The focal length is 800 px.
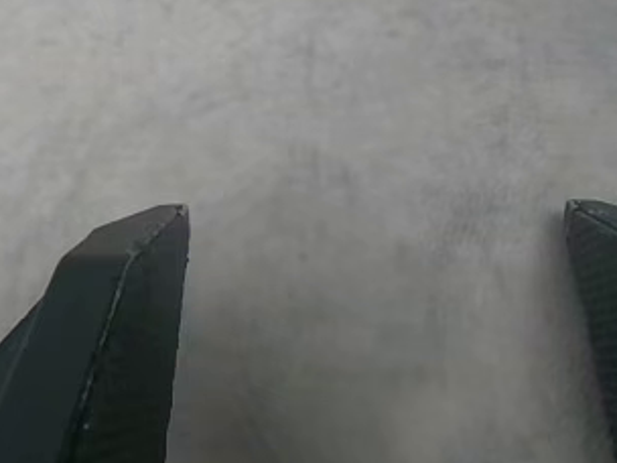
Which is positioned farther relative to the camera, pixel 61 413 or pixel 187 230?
pixel 187 230

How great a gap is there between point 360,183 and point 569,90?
36 mm

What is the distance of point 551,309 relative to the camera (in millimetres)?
103

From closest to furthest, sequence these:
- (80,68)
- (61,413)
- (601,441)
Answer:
(61,413)
(601,441)
(80,68)

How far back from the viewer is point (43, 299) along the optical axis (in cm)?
8.0

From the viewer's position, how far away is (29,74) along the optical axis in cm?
14.0

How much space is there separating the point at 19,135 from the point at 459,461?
0.285 ft

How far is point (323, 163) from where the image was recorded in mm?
122

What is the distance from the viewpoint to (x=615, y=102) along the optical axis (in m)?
0.12

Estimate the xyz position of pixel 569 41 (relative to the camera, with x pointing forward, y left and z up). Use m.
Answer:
(0.127, -0.042, 0.031)

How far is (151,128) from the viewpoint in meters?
0.13

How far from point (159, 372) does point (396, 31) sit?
2.81 inches

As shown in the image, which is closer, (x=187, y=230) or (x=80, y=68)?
(x=187, y=230)

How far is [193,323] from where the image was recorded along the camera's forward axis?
10.9 cm

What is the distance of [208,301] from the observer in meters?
0.11

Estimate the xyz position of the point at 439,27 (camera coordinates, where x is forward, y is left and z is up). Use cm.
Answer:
(13.4, -2.2, 3.5)

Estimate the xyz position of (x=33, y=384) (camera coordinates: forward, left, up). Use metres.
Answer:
(0.068, 0.023, -0.013)

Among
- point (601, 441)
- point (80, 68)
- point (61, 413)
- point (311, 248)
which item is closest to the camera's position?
point (61, 413)

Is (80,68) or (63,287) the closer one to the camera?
(63,287)

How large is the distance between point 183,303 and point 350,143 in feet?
0.12

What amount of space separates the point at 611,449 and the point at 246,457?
4.2 centimetres

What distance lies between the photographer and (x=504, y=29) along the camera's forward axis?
0.13m

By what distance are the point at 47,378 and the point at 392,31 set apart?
89mm
